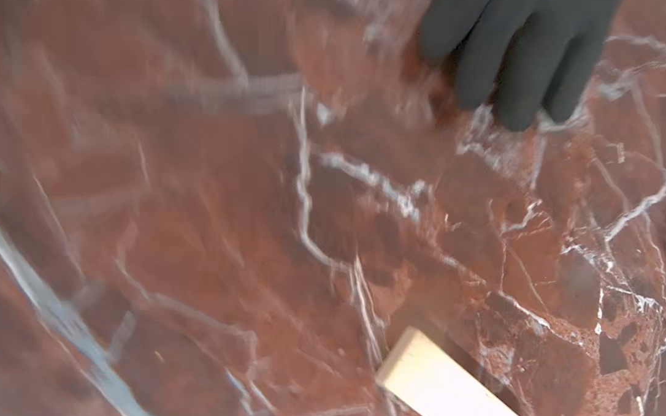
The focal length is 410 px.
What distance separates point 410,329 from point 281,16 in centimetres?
14.9

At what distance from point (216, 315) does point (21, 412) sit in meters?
0.068

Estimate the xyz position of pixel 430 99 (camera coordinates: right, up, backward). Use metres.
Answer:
(0.053, 0.054, -0.222)

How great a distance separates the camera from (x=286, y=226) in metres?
0.198

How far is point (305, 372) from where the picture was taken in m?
0.190

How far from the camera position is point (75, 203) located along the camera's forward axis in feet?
0.603

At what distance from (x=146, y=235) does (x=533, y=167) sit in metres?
0.199

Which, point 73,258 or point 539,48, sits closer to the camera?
point 73,258

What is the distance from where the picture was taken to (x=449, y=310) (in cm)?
20.9

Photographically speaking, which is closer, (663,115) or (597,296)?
(597,296)

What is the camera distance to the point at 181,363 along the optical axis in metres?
0.182

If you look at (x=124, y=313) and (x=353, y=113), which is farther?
(x=353, y=113)

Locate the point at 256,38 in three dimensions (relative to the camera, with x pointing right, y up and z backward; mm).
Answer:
(-30, 69, -207)

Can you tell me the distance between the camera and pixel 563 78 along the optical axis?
22.4 centimetres

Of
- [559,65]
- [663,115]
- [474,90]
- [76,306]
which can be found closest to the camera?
[76,306]

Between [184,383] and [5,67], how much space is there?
0.409 feet

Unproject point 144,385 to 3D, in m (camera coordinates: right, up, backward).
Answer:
(-0.072, -0.067, -0.178)

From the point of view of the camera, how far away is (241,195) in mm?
196

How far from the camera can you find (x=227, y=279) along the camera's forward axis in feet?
0.623

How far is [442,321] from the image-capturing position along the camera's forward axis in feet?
0.679

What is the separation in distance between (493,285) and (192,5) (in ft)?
0.615

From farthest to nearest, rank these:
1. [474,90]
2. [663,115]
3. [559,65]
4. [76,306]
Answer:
[663,115]
[559,65]
[474,90]
[76,306]

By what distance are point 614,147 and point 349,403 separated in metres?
0.227
